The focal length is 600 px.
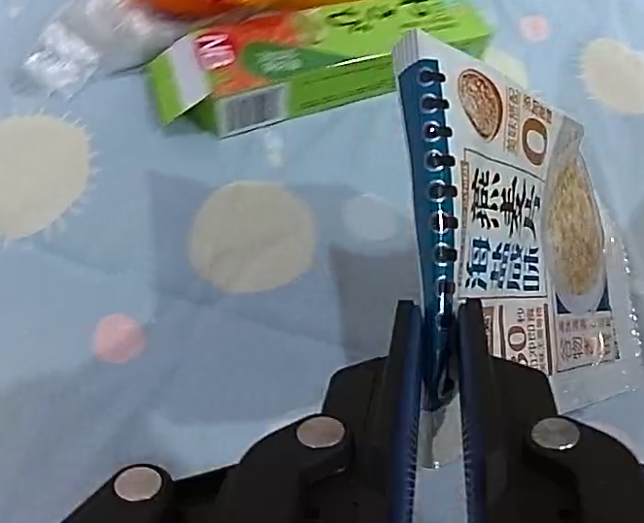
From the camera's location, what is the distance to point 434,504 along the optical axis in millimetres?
209

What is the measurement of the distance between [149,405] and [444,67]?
0.529ft

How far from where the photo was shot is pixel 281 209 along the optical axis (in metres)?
0.256

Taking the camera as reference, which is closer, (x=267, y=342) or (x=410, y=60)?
(x=410, y=60)

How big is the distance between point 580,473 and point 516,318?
2.49 inches

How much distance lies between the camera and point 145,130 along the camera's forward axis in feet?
0.865

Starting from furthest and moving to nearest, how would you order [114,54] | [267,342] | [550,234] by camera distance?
[114,54] > [267,342] > [550,234]

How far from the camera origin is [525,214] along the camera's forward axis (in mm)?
138

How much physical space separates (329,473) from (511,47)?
309mm

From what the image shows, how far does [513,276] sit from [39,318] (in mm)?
182

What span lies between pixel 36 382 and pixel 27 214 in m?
0.073

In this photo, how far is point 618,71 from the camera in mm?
324

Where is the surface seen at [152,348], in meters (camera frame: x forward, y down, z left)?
(0.223, 0.035, 0.066)

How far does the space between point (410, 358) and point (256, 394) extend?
131mm

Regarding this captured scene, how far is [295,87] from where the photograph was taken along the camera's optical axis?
0.858ft

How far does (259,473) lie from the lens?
7.6cm

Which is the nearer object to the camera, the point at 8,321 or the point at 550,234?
the point at 550,234

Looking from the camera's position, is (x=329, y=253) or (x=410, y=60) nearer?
(x=410, y=60)

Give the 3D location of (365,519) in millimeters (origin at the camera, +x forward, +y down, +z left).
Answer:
(73, 34, -4)

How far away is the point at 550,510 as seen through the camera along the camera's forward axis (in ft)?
0.227

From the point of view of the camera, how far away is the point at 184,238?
0.244 m

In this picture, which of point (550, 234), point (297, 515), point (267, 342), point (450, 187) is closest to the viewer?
point (297, 515)

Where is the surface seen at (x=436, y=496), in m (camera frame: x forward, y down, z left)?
(0.211, 0.090, -0.039)
